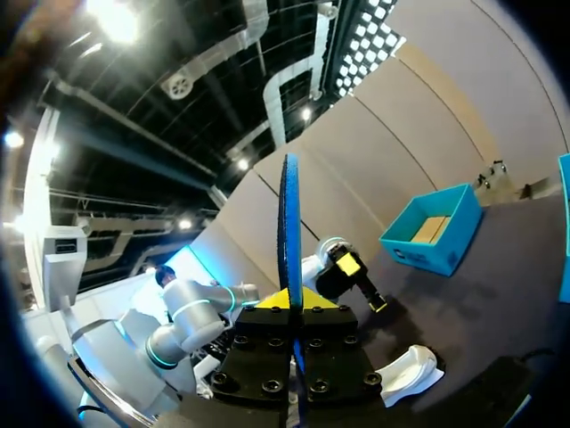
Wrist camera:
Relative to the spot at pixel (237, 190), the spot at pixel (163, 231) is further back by 11.1 feet.
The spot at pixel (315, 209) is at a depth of 6.0 feet.
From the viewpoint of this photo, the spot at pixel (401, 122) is 5.3 feet away.
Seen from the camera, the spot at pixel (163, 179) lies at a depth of 13.5 feet.
